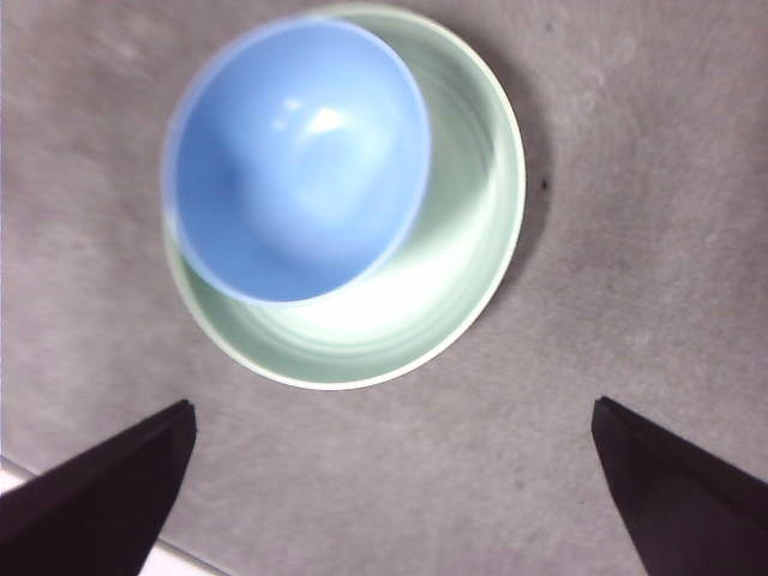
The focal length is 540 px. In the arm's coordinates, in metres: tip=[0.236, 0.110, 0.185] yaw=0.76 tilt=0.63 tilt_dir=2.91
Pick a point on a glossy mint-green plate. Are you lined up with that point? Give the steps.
Glossy mint-green plate: pixel (361, 336)
Going straight down, the gripper lands at: (511, 390)
Offset right in the image ≈ -0.077 m
Offset up in the image ≈ 0.026 m
Image right, in the arm's axes = (cos(yaw), sin(yaw)) = (cos(0.76), sin(0.76)) = (0.725, 0.689)
Image up, in the arm's axes = (-sin(yaw), cos(yaw)) = (-0.689, 0.725)
Move = offset right × image right + offset up × image up = -0.077 × (0.725, 0.689) + 0.026 × (-0.689, 0.725) = (-0.074, -0.034) m
Goal = tip + move = (0.236, 0.110) + (-0.074, -0.034) = (0.162, 0.076) m
Length of the move = √((-0.074)² + (-0.034)²) = 0.081 m
Lined up (within 0.02 m)? 0.081 ≥ 0.02, so no
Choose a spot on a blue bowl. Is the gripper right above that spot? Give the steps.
Blue bowl: pixel (297, 161)
Going straight down, the gripper lands at: (511, 390)
Offset right in the image ≈ -0.118 m
Offset up in the image ≈ 0.127 m
Image right, in the arm's axes = (cos(yaw), sin(yaw)) = (cos(0.76), sin(0.76)) = (0.725, 0.689)
Image up, in the arm's axes = (-sin(yaw), cos(yaw)) = (-0.689, 0.725)
Move = offset right × image right + offset up × image up = -0.118 × (0.725, 0.689) + 0.127 × (-0.689, 0.725) = (-0.173, 0.011) m
Goal = tip + move = (0.236, 0.110) + (-0.173, 0.011) = (0.063, 0.121) m
Length of the move = √((-0.173)² + 0.011²) = 0.173 m
Lined up (within 0.02 m)? 0.173 ≥ 0.02, so no
